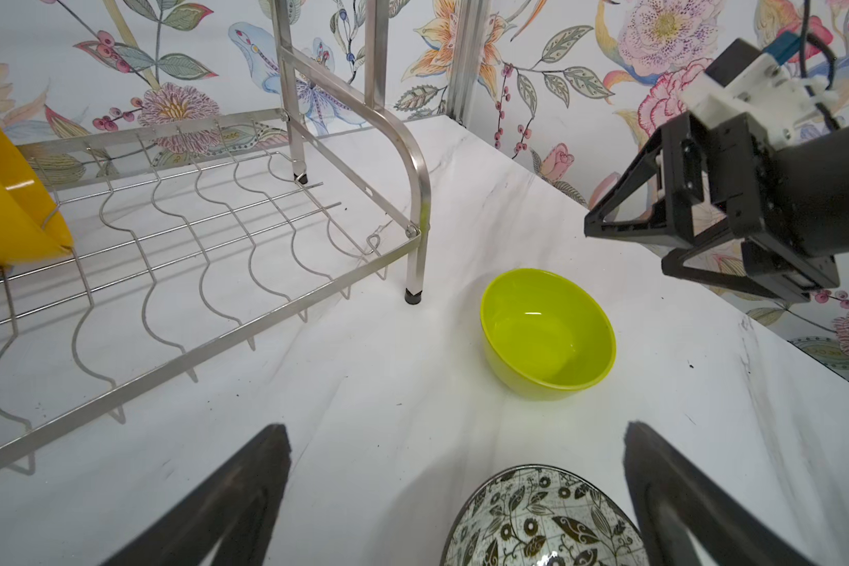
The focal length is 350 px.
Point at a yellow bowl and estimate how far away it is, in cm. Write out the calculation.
Pixel: (550, 345)
Edges: (541, 270), (555, 398)
Apparent span = sqrt((555 - 541)^2 + (398 - 270)^2) = 129 px
Real span ≈ 11.2 cm
Depth = focal length * real span / apparent span = 350 * 11.2 / 129 = 30.4 cm
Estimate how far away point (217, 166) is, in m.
0.441
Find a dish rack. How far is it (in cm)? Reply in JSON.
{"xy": [295, 208], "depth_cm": 41.1}
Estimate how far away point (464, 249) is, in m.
0.411
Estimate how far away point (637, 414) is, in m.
0.298
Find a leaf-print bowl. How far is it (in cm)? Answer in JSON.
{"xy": [539, 517], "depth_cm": 21.0}
